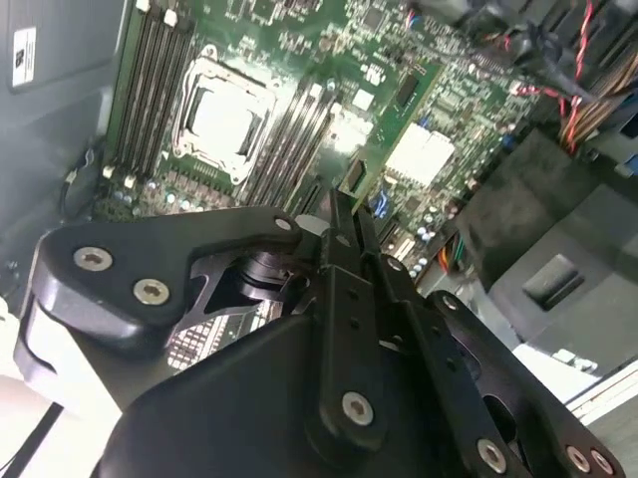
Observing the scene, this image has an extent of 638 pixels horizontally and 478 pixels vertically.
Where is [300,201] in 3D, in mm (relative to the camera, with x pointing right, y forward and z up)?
(-16, 371, 32)

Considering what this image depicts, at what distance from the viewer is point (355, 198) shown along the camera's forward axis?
160mm

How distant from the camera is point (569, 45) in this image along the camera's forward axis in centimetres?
22.3

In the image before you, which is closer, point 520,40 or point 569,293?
point 569,293

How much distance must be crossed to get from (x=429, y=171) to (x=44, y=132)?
0.289 meters

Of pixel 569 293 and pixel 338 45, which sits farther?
pixel 338 45

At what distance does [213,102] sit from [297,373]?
0.290 metres

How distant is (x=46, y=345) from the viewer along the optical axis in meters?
0.075

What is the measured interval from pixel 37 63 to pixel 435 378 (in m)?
0.265

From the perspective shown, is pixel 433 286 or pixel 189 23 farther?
pixel 433 286

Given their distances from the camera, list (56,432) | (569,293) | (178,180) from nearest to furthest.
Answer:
(569,293) < (178,180) < (56,432)

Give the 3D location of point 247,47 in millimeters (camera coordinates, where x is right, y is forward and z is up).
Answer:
(-53, 301, 145)

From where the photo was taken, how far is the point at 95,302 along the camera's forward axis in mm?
67

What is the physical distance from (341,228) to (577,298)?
17.3 centimetres

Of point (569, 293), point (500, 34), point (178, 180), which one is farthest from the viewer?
point (178, 180)

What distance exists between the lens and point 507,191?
0.944 ft

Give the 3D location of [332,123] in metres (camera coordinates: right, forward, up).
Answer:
(0.012, 0.330, 0.094)

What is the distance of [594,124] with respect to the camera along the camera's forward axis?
9.62 inches

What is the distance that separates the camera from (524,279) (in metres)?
0.247

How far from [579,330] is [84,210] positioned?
0.407 metres

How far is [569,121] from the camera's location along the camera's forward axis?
10.09 inches

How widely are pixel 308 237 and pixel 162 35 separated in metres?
0.256

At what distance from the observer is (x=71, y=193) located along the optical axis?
0.337 metres
